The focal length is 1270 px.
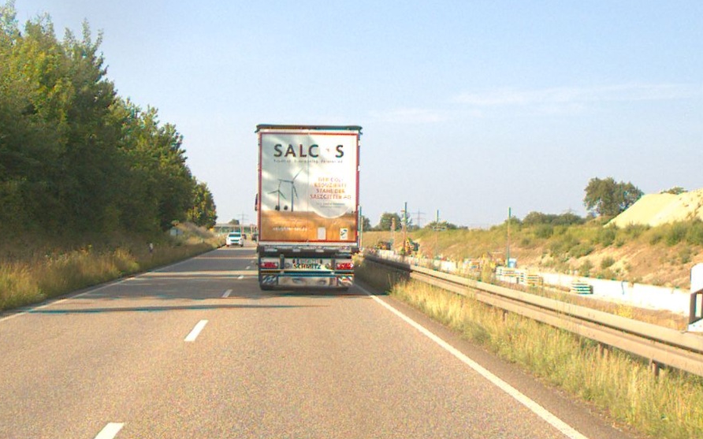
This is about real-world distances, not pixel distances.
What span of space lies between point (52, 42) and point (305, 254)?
3017 centimetres

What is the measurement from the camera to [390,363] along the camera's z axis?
15215mm

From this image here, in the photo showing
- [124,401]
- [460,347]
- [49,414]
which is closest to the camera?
[49,414]

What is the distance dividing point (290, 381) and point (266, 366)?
1.43m

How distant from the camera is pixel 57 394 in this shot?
12.1 meters

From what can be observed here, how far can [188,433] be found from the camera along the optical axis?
385 inches

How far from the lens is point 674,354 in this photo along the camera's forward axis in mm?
10945

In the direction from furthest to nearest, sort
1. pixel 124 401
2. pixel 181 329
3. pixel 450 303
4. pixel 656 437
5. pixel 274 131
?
1. pixel 274 131
2. pixel 450 303
3. pixel 181 329
4. pixel 124 401
5. pixel 656 437

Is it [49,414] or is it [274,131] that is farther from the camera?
[274,131]

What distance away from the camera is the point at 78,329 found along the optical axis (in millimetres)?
19934

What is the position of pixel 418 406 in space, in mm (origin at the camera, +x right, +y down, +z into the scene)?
(601, 1611, 11508)

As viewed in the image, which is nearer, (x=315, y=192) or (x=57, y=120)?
(x=315, y=192)

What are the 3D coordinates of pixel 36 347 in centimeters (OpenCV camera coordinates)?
(-422, 164, 1690)

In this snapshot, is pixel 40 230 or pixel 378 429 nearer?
pixel 378 429

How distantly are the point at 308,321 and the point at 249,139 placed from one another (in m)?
9.33

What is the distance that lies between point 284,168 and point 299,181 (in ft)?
1.62

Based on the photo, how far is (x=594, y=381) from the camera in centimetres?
1204

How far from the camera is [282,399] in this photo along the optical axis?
11933mm

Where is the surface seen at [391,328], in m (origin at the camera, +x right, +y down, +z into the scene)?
(0.65, 1.71, 20.95)

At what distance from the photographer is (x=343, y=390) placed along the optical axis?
12678 mm

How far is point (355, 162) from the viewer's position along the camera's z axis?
108 ft

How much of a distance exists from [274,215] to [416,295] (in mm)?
4819

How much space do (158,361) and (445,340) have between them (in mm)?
5230
